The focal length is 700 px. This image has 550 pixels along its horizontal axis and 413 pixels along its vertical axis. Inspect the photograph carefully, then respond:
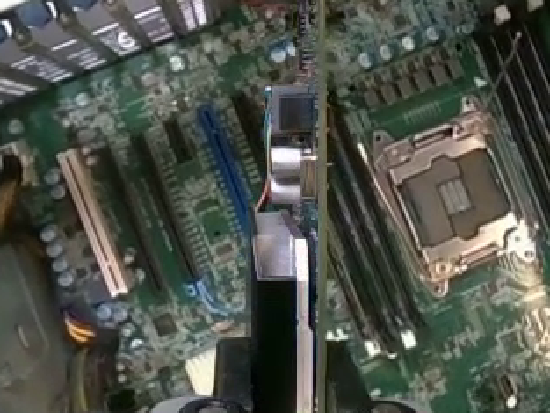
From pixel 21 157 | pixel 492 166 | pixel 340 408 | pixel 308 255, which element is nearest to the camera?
pixel 340 408

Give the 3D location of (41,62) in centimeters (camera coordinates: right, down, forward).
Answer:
(-11.1, -6.8, 32.0)

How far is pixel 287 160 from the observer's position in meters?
0.160

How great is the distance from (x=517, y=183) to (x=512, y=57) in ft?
0.238

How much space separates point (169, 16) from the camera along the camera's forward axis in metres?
0.330

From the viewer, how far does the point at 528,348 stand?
1.367ft

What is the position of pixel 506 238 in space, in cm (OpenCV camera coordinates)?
(13.2, 1.7, 40.7)

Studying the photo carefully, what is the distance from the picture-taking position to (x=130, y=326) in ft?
1.314

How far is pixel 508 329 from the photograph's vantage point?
1.361 ft

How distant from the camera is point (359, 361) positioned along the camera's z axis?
410 mm

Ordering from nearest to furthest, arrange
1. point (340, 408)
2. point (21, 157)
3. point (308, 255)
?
point (340, 408) < point (308, 255) < point (21, 157)

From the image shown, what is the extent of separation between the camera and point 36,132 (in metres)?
0.388

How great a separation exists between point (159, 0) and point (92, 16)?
0.030m

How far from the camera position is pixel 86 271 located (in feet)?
1.296

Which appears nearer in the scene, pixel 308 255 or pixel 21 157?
pixel 308 255

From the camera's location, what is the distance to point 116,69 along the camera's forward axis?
38.9 centimetres

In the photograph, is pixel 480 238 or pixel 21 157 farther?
pixel 480 238

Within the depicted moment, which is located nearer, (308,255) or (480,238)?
(308,255)

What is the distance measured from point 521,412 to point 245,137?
0.225 metres

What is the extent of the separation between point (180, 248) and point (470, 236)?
0.165m

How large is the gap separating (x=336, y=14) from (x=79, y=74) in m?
0.148

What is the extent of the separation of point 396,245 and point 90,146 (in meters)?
0.184

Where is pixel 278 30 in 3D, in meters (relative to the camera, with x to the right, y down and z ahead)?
(0.002, -0.101, 0.391)
